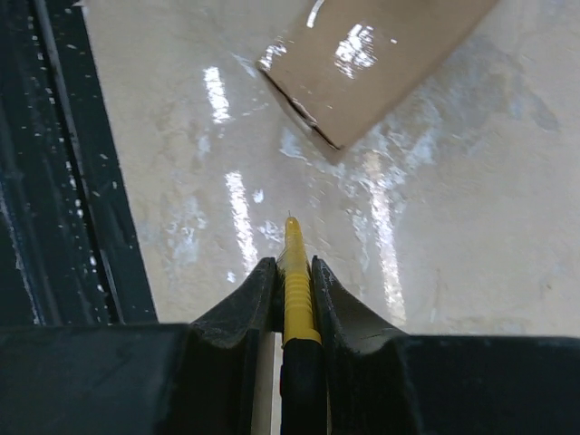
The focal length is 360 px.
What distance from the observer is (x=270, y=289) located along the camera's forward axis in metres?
0.109

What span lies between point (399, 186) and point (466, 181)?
0.051 meters

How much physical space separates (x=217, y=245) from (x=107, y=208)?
0.099 m

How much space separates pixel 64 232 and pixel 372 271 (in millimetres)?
258

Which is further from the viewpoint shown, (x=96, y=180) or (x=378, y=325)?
(x=96, y=180)

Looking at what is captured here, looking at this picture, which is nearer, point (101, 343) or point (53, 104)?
point (101, 343)

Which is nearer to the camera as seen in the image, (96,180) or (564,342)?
(564,342)

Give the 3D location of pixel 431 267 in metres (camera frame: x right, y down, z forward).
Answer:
(0.106, 0.035, 0.280)

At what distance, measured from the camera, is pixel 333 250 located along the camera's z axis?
28.5 cm

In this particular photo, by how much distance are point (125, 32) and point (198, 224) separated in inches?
6.38

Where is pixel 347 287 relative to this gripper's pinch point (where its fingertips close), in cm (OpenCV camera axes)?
(4.2, 3.4, 13.8)

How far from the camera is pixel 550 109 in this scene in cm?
26.0

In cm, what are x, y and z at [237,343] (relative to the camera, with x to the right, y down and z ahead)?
(-1.0, 2.0, 6.0)

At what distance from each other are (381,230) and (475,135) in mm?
100

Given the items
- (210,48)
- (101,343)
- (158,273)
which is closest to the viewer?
(101,343)

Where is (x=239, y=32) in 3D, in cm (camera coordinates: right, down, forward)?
(-4.4, -14.6, 27.1)

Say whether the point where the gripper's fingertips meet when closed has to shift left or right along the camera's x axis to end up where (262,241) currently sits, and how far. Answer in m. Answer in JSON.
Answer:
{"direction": "left", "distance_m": 0.027}

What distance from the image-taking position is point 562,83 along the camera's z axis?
25.7 centimetres

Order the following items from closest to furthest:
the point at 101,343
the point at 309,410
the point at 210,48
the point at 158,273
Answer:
the point at 101,343, the point at 309,410, the point at 210,48, the point at 158,273

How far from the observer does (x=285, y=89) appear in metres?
0.174

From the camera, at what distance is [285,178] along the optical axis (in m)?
0.282

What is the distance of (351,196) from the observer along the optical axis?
0.916 ft

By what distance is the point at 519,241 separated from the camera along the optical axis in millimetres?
273

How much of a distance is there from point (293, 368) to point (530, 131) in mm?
271

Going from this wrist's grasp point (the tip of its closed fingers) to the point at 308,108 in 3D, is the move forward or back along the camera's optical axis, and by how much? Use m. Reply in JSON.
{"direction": "forward", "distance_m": 0.024}

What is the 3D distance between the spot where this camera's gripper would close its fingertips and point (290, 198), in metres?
0.139

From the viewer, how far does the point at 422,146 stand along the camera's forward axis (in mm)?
270
